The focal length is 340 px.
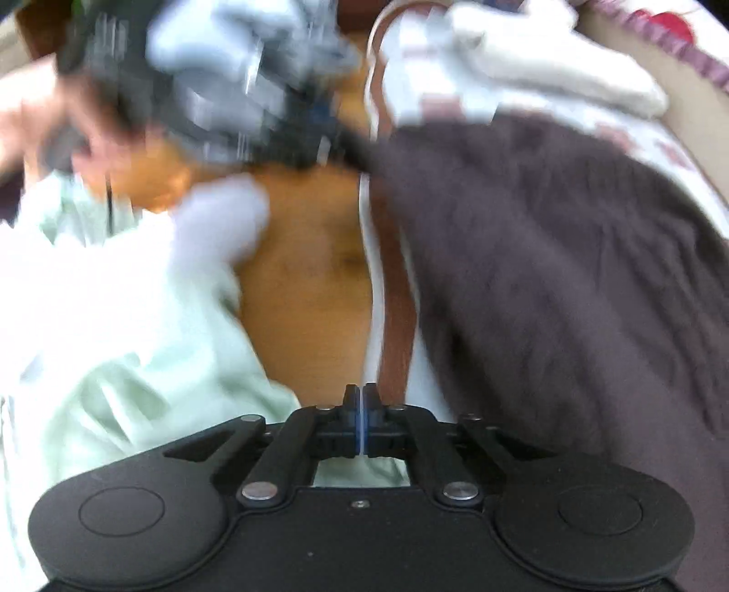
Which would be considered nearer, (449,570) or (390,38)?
(449,570)

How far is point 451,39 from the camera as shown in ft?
1.437

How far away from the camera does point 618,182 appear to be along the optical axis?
0.211m

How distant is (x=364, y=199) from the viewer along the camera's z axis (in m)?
0.242

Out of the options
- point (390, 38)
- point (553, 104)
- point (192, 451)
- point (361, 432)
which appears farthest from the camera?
point (390, 38)

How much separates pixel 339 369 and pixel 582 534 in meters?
0.153

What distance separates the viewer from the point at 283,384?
0.183 m

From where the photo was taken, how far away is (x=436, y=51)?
40.5 centimetres

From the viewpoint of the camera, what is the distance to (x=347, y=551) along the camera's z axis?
4.3 centimetres

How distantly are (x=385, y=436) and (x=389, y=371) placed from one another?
84 millimetres

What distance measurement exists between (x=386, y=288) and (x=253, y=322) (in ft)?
0.275

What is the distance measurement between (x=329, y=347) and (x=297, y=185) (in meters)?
0.145

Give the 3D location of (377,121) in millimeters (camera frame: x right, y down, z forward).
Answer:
(16, -199, 300)

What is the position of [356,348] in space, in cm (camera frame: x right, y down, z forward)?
(-0.3, 1.5, 18.9)

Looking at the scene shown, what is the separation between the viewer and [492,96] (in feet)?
1.054

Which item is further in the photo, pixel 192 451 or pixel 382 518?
pixel 192 451

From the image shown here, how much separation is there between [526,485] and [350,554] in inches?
1.39

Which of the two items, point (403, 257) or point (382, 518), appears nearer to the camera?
point (382, 518)

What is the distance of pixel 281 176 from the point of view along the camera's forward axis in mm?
267

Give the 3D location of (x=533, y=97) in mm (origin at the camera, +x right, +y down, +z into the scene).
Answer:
(215, -280, 321)

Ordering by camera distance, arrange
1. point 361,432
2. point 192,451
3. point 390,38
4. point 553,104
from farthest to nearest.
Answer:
point 390,38 > point 553,104 > point 361,432 > point 192,451

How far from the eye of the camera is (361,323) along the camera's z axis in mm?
196

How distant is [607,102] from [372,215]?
0.443 metres
